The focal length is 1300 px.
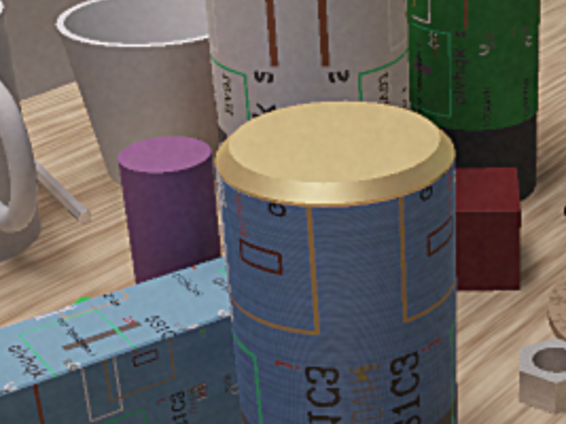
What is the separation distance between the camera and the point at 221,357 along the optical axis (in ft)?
1.44

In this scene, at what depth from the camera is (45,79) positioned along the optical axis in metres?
2.91

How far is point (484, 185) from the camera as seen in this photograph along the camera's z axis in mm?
532

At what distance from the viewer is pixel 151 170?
46.1 centimetres

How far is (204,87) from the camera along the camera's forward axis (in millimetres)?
610

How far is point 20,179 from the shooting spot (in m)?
0.53
